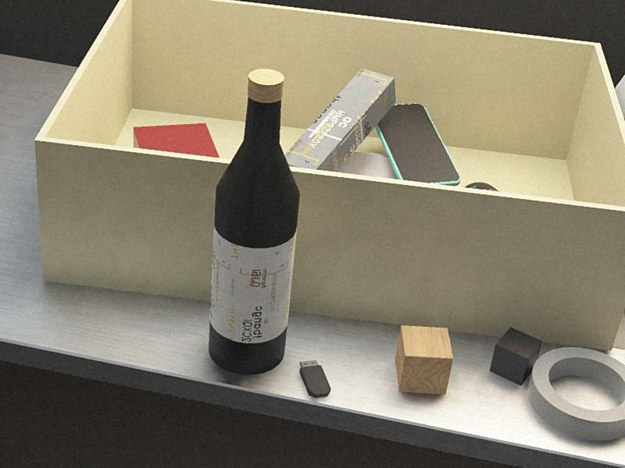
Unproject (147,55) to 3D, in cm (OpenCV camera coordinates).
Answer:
(-21.5, -23.3, 144.7)

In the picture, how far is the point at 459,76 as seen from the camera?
142.5 centimetres

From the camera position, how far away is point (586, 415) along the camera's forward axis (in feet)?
3.391

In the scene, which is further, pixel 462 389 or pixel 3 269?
pixel 3 269

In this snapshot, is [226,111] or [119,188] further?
[226,111]

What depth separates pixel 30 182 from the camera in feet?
4.342

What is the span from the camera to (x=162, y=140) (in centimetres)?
133.9

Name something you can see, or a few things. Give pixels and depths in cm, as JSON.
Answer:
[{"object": "bottle", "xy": [254, 240], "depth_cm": 98.6}, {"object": "box", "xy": [344, 123], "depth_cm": 129.8}]

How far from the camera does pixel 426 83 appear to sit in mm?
1435

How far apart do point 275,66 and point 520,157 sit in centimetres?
34.7

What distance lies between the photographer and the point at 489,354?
3.717 feet

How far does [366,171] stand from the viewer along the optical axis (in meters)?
1.373

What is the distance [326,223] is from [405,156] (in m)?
0.277

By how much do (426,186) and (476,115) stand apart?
0.417 metres

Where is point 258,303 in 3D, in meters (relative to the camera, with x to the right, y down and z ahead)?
(-0.050, 0.064, 1.026)

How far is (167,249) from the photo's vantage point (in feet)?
3.718

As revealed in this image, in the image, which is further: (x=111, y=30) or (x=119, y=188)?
(x=111, y=30)

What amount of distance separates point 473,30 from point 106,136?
47.5cm
